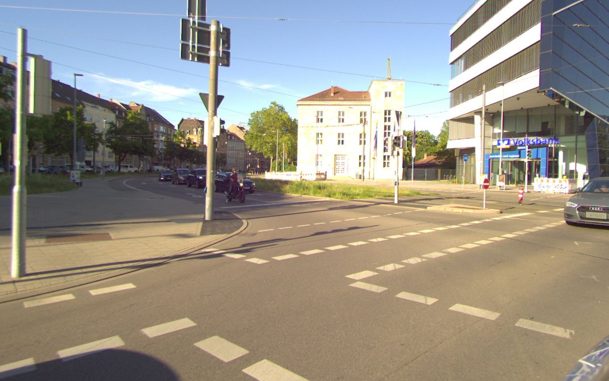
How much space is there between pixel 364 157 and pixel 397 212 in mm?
39024

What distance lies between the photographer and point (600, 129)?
34.1 meters

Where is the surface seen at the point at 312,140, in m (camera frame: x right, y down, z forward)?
(1.35, -8.05, 62.84)

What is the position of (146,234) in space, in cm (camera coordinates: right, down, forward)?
(-386, 102, 908)

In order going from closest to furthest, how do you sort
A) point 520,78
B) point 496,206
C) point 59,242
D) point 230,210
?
point 59,242, point 230,210, point 496,206, point 520,78

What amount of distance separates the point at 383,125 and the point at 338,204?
45509 mm

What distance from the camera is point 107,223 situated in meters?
10.2

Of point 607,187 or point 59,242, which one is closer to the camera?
point 59,242

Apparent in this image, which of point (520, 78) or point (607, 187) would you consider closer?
point (607, 187)

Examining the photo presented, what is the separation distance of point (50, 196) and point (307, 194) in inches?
538

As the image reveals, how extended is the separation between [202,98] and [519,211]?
40.6ft

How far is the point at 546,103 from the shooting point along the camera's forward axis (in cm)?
3987

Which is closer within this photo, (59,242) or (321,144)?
(59,242)

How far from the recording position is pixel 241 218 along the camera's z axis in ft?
42.0

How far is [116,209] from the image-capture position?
13701 mm

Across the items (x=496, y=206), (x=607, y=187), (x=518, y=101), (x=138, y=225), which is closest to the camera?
(x=138, y=225)

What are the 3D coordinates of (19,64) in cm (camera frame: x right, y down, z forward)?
(-411, -174, 519)

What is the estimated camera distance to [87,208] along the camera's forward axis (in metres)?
13.4

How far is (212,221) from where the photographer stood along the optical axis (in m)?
11.7

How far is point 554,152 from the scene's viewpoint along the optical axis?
4149cm

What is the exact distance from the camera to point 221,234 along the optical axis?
31.2 ft

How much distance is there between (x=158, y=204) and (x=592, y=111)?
120 feet

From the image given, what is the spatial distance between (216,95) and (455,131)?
1764 inches
